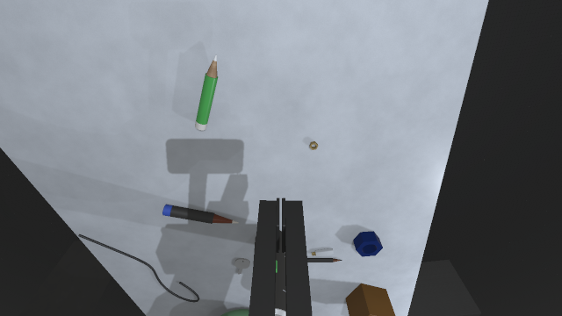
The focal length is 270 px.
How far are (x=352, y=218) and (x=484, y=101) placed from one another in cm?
124.3

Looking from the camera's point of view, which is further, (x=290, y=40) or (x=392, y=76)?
(x=392, y=76)

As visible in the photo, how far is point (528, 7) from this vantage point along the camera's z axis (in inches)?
41.37

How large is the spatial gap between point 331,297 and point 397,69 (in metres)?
0.472

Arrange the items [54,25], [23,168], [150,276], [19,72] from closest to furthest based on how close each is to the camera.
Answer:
[54,25], [19,72], [23,168], [150,276]

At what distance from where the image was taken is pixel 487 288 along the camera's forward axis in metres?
2.204

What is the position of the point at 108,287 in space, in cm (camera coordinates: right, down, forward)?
(-133.2, 100.0, 208.6)

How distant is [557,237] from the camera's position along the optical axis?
185.2 centimetres

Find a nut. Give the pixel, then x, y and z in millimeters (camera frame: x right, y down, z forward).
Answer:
(313, 147), at (43, -13, 350)

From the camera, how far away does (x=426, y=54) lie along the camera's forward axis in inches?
11.40

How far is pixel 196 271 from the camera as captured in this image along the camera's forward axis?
0.504 metres

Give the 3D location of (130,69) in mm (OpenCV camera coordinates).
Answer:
(-163, -95, 292)

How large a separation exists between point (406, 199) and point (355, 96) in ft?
0.642

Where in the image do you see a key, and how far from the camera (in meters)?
[241,264], 0.490 meters

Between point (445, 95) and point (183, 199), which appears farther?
point (183, 199)

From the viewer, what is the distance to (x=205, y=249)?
46.8 centimetres

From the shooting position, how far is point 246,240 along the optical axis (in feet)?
1.500

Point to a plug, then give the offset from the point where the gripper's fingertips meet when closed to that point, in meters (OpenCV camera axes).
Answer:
[323, 252], offset (0.074, 0.141, 0.351)

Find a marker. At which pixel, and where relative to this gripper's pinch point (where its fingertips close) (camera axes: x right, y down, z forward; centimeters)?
[206,96], offset (-8.1, -9.1, 17.9)

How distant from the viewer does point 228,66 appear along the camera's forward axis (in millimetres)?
292

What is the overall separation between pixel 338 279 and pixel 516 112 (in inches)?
53.90

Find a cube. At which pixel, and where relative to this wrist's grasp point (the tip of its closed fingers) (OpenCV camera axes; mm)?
[369,302], offset (166, 248, 390)
